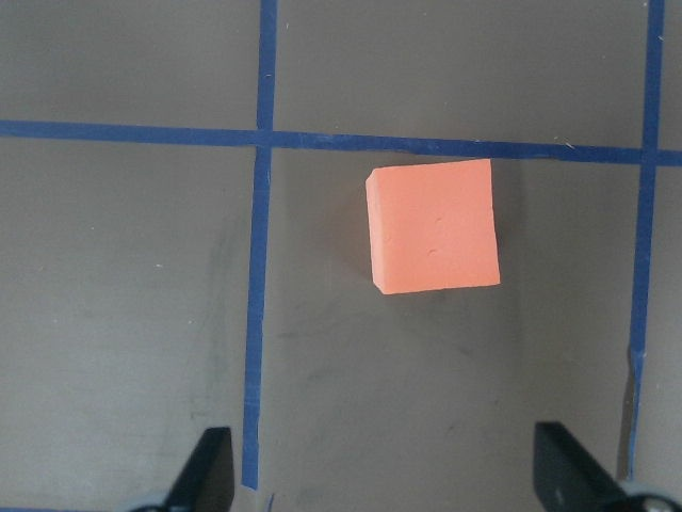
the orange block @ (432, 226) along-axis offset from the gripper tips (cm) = 8.8
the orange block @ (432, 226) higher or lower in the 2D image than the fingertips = higher
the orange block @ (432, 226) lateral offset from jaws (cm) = 3.0 right
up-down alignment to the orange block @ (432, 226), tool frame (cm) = 6.4 up
